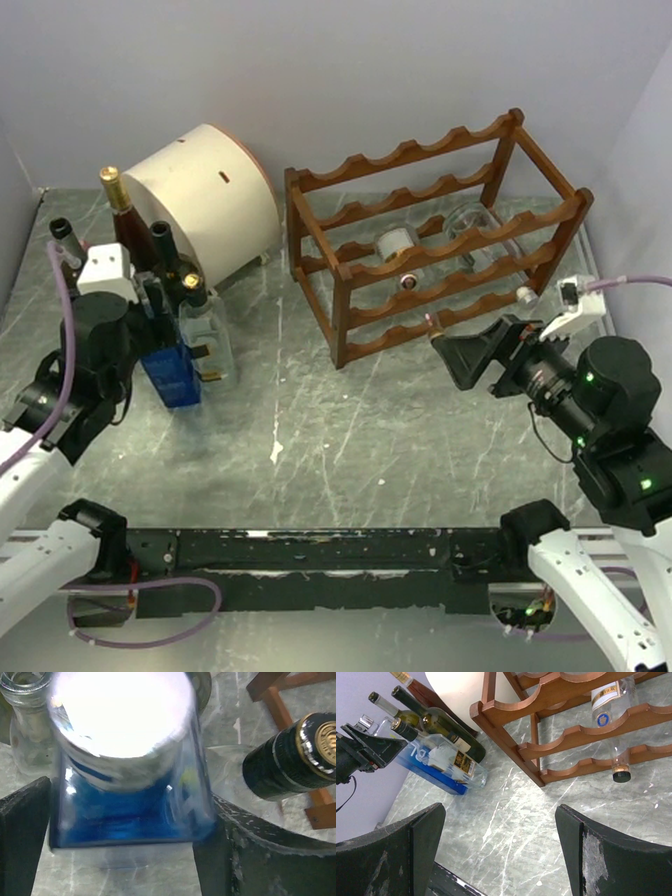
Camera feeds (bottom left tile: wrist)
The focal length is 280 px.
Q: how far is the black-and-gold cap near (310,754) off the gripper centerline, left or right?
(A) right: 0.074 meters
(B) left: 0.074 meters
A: A
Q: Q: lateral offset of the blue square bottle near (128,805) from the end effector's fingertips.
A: right: 0.006 meters
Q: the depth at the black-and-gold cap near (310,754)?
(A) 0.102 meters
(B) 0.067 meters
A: A
